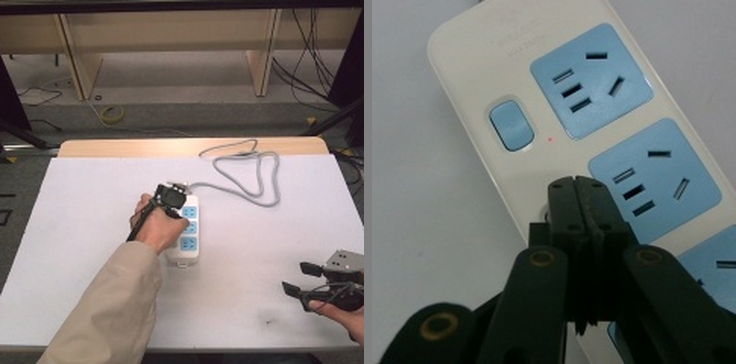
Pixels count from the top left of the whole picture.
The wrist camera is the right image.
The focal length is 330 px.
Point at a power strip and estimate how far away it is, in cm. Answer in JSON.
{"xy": [477, 97], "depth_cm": 12.2}
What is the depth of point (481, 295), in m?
0.14
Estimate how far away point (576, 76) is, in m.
0.12
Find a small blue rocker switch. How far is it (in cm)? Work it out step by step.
Position in the image: (509, 123)
Edge pixels: (499, 105), (523, 146)
Size in the image = √((523 - 499)² + (146 - 105)²) = 48 px
Real size ≈ 1.8 cm
Distance from the camera = focal length · real size / size in the image = 330 · 1.8 / 48 = 12.4 cm
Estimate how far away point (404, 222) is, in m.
0.15
